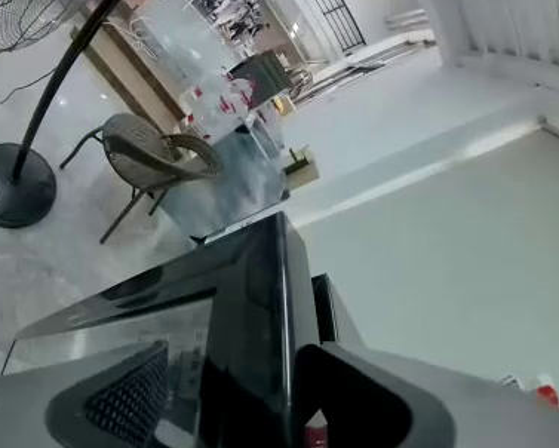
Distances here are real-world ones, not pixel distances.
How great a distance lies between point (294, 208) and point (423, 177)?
82.3cm

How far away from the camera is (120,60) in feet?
4.63

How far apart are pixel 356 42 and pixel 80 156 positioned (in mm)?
8033

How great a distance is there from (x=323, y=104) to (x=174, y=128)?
1.95 m

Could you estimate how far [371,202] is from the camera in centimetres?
137.3

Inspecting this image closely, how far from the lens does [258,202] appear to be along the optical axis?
4.719 feet

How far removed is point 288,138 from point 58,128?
81.80 inches

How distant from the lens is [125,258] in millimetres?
1020

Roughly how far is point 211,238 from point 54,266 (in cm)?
104.3

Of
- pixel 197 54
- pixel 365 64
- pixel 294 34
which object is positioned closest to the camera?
pixel 197 54

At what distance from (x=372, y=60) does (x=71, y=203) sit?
6790mm

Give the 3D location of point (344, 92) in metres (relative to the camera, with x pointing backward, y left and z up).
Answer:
(-2.783, -0.895, 1.729)

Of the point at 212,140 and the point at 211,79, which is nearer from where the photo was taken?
the point at 212,140

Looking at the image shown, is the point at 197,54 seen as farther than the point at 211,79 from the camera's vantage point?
Yes

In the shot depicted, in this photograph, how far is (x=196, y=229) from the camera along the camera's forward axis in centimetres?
156.3

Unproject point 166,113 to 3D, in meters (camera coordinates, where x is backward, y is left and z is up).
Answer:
(-1.786, 0.991, 1.028)

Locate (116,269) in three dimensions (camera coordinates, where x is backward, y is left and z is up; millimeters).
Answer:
(-945, 823, -224)

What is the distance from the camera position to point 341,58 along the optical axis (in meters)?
6.16

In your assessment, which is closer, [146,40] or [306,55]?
[146,40]

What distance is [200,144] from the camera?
45.44 inches

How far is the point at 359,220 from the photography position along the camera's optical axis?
131.5cm

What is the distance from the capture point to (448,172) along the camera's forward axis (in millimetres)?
1205

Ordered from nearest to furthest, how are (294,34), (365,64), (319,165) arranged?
1. (319,165)
2. (365,64)
3. (294,34)
